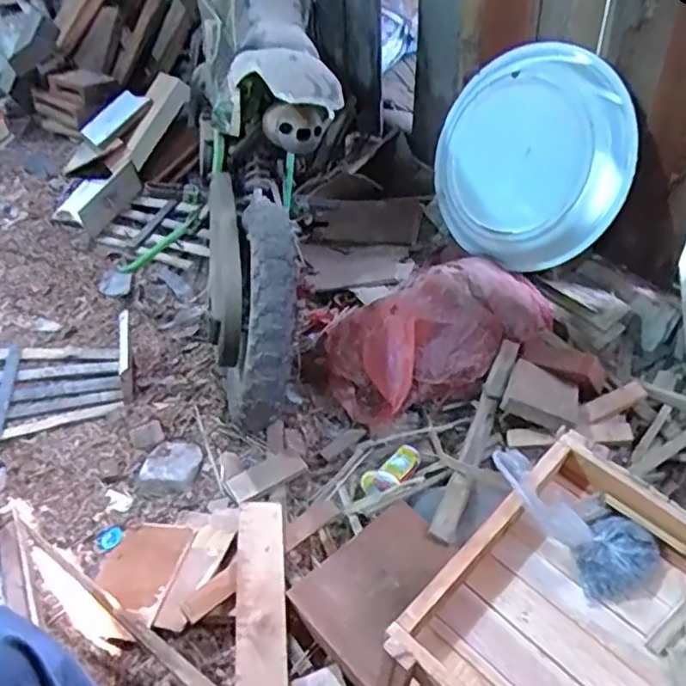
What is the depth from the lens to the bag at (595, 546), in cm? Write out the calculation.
Opposite edges: (514, 449), (618, 600)
Actual size parallel to the image plane: about 15.9 cm
Size in the image = sqrt((618 - 514)^2 + (600 - 449)^2) = 183 px
Focal length: about 640 px
Distance from the camera = focal length * actual size / size in the image = 640 * 15.9 / 183 = 55.6 cm
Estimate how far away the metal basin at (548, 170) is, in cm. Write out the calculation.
Opposite edges: (536, 41), (536, 271)
Actual size parallel to the image plane: about 40.5 cm
Size in the image = 271 - 41 = 230 px
Distance from the camera = focal length * actual size / size in the image = 640 * 40.5 / 230 = 112.7 cm
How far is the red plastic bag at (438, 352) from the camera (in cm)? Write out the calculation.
Opposite edges: (331, 394), (533, 284)
Actual size parallel to the image plane: about 39.9 cm
Size in the image = sqrt((533 - 331)^2 + (394 - 284)^2) = 230 px
Distance from the camera = focal length * actual size / size in the image = 640 * 39.9 / 230 = 111.0 cm
